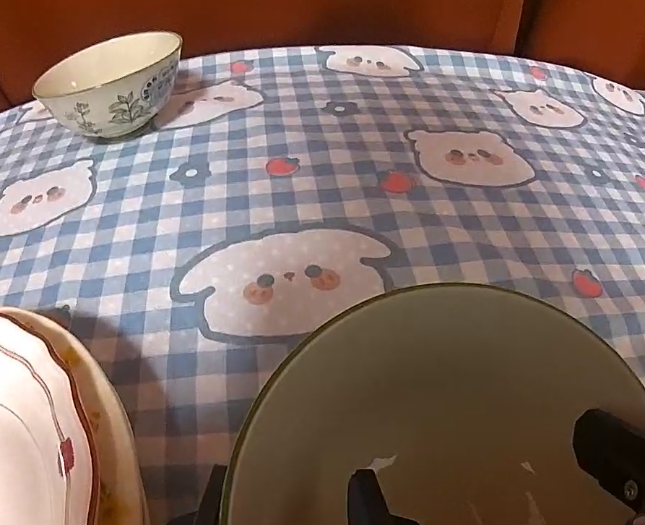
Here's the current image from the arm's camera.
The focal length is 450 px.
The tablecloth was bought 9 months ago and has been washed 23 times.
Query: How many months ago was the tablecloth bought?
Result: 9 months ago
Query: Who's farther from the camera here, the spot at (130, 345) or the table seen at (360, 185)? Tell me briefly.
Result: It's the table seen at (360, 185).
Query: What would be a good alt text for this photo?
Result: Dishes sit on a table covered with a checked cloth printed with cartoon animals and strawberries.
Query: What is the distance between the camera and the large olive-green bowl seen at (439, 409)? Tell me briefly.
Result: Approximately 4.6 inches.
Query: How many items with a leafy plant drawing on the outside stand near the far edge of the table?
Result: Just one
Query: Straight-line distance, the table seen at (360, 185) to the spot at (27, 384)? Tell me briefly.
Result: roughly 8.9 inches
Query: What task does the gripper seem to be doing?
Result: Moving or stacking tableware
